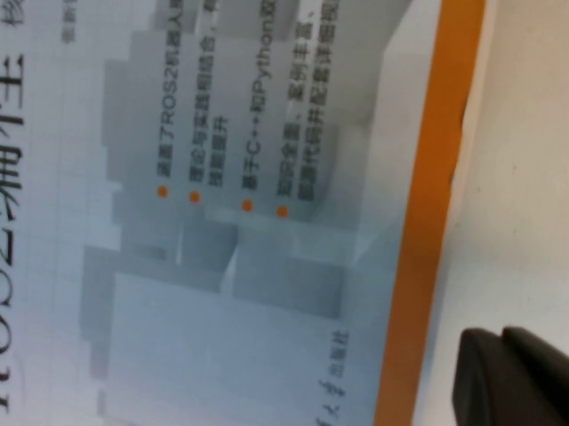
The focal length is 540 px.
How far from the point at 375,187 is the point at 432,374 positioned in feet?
0.218

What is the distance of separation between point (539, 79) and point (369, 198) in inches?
2.34

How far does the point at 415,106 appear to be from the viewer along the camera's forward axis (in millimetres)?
126

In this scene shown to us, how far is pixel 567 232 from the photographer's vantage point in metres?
0.147

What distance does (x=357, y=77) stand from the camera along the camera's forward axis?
12.9cm

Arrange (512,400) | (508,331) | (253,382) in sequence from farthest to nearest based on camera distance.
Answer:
(253,382)
(508,331)
(512,400)

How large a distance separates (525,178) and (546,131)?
0.013m

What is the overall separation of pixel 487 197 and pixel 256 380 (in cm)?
8.1

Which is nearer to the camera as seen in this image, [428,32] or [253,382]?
[428,32]

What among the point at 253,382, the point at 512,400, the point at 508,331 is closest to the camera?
the point at 512,400

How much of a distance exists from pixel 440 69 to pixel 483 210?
0.155 feet

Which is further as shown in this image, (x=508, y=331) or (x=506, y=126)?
(x=506, y=126)

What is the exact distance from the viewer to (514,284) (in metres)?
0.152

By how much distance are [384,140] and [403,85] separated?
0.013 metres

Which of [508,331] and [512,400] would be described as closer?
[512,400]

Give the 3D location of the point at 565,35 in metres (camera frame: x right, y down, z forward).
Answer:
(0.074, -0.050, 0.143)

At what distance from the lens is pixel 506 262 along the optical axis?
152 mm

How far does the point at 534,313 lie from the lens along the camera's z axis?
0.497 feet

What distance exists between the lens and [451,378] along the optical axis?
0.160 meters

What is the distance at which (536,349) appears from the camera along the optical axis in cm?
10.3

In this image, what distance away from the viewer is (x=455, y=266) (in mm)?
156

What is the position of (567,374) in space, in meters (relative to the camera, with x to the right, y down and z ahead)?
(0.049, 0.026, 0.093)

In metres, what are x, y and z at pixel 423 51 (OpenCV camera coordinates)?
(0.032, -0.040, 0.125)
